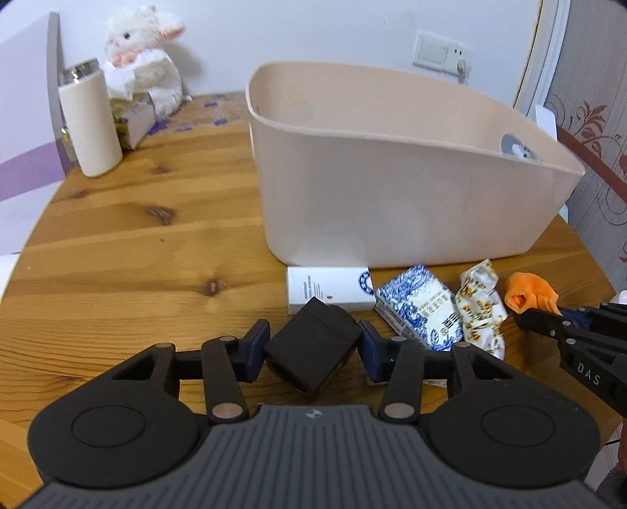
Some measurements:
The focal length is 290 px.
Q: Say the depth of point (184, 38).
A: 0.411m
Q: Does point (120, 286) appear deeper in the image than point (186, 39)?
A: no
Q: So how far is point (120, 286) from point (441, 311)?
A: 0.240m
